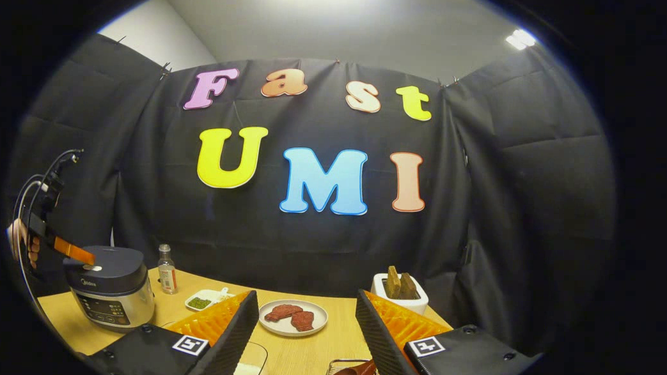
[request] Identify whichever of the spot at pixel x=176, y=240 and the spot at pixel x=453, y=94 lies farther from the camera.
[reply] The spot at pixel x=453, y=94 is farther.
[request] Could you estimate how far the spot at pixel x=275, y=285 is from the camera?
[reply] Around 698 mm.
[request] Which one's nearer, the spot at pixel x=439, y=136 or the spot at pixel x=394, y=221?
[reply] It looks like the spot at pixel x=394, y=221 is nearer.
